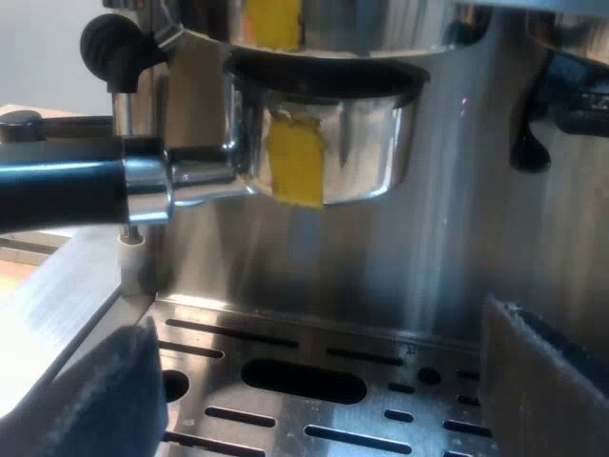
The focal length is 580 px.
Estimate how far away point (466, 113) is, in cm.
23.4
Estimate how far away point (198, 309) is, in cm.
29.3
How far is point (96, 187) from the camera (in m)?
0.162
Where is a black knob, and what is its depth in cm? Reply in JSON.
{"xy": [112, 48], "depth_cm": 23.2}
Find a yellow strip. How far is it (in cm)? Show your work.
Position in the image: (293, 162)
Endpoints: (294, 119), (294, 205)
Apparent size = 205 - 119 = 86 px
Real size: about 2.5 cm
Distance from the camera = focal length * real size / apparent size = 580 * 2.5 / 86 = 16.9 cm
